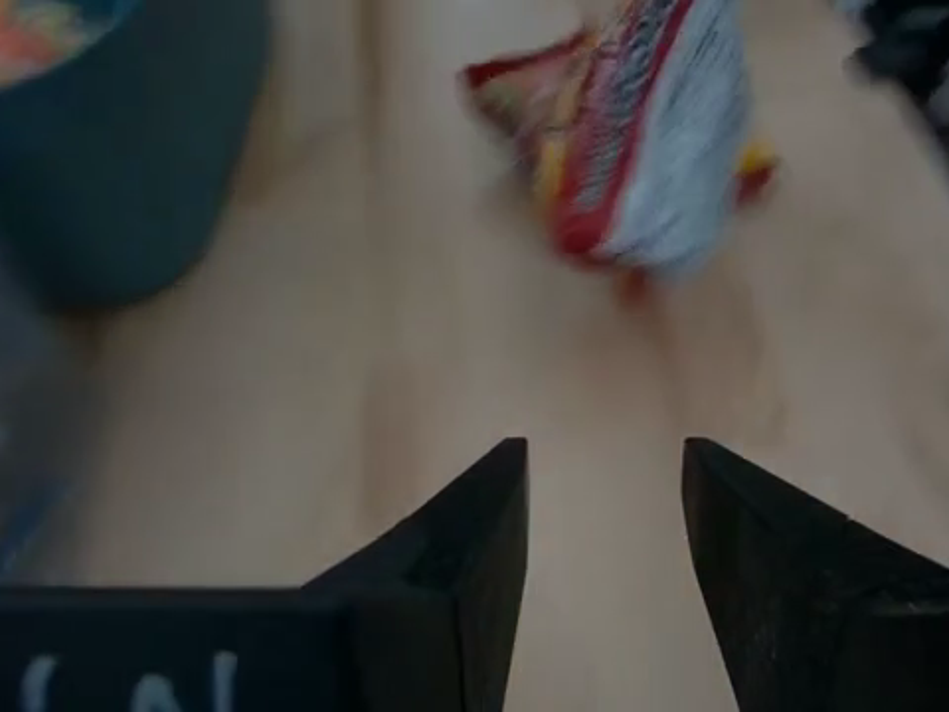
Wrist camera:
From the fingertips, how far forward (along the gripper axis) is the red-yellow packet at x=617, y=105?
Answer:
0.143 m
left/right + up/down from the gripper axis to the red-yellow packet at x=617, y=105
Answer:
right: 0.010 m, then up: 0.063 m
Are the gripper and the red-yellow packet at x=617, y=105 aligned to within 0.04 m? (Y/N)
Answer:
N
